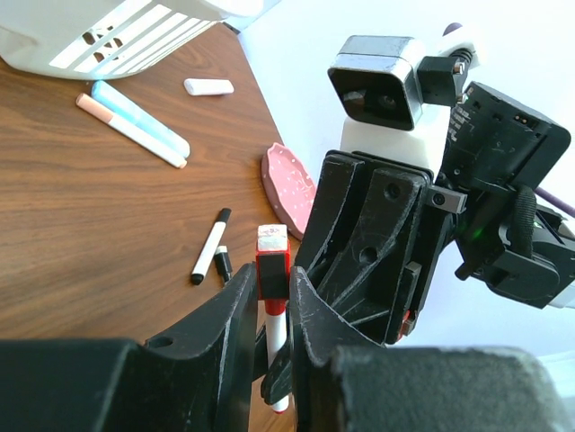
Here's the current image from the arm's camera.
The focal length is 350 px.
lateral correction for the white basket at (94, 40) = left
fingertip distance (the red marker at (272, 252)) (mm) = 21
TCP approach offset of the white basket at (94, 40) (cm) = 19.8
